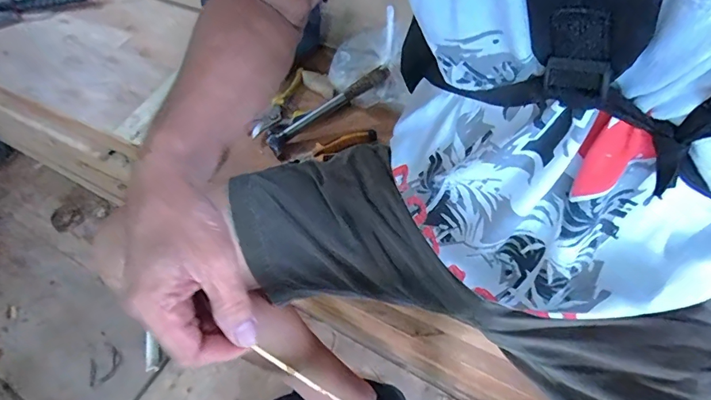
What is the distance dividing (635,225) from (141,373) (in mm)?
838

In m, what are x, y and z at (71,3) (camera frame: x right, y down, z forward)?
(-0.638, -0.441, 0.968)

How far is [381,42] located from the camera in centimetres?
72.8

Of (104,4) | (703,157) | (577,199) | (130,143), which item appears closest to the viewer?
(703,157)

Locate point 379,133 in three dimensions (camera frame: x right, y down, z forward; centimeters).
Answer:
(4.3, -11.7, 75.1)

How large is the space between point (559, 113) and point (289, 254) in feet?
1.106

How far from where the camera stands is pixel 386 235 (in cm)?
48.7

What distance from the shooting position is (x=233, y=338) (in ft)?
0.953

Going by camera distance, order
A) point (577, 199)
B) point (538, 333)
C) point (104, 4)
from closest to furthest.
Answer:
point (577, 199), point (538, 333), point (104, 4)

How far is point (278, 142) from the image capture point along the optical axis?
0.706m

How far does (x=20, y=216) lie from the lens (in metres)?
1.035

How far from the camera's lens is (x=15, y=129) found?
0.988 m

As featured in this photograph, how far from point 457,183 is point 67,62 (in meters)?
0.915

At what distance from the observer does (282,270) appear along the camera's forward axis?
50.0 centimetres

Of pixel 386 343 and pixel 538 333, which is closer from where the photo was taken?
pixel 538 333

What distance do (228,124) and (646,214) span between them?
0.314 meters

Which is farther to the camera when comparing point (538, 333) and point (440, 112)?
point (538, 333)

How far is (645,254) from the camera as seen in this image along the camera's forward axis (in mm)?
307

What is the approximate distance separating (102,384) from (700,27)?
96.4cm

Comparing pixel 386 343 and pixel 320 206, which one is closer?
pixel 320 206

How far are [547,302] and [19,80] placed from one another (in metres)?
1.025

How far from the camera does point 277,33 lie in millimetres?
381

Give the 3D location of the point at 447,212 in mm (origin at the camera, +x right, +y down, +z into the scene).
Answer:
(84, 12, 393)
